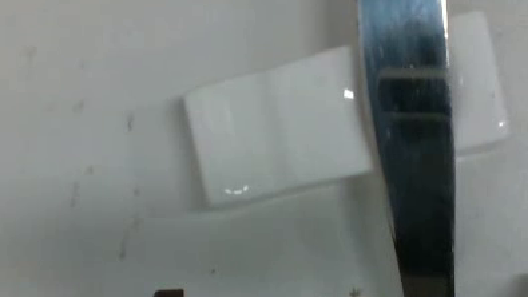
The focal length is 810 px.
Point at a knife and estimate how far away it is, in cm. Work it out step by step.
Location: (408, 151)
Endpoints: (380, 165), (454, 161)
Apparent size = √((454 - 380)² + (165 - 161)²) = 74 px
Actual size ≈ 1.6 cm
Depth = focal length × actual size / apparent size = 810 × 1.6 / 74 = 17.5 cm
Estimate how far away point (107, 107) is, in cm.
20.8
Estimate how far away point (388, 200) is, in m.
0.183
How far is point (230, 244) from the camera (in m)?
0.203
